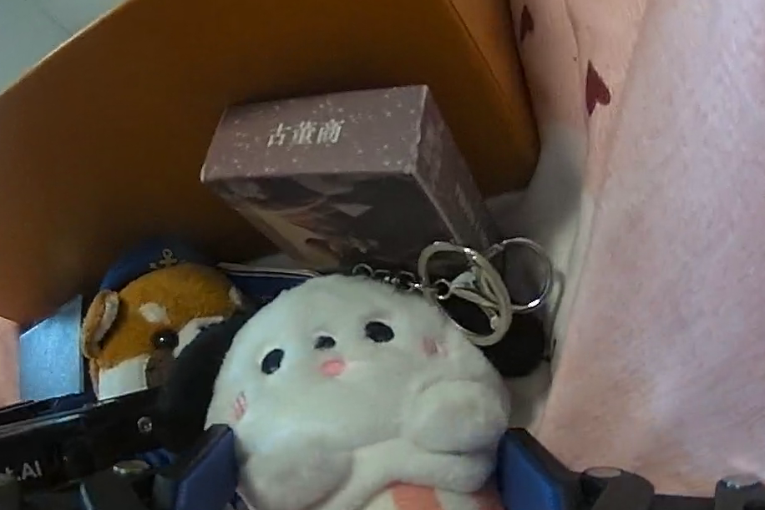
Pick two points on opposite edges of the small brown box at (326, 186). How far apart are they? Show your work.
Actual span ≈ 5.9 cm
Edges: (225, 199), (468, 169)
Span in pixels = √((468 − 225)² + (199 − 169)²) = 245 px
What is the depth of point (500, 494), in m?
0.119
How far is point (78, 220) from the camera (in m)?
0.208
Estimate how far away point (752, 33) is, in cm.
7.7
